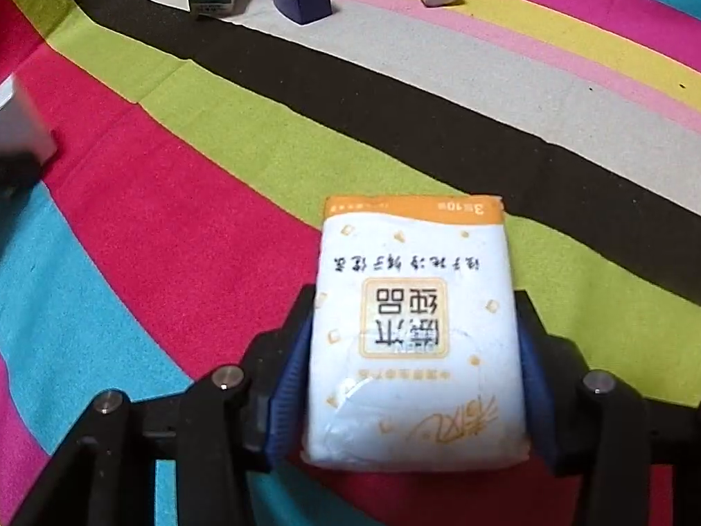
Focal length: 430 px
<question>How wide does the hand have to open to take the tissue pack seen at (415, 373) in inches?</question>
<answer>1.8</answer>
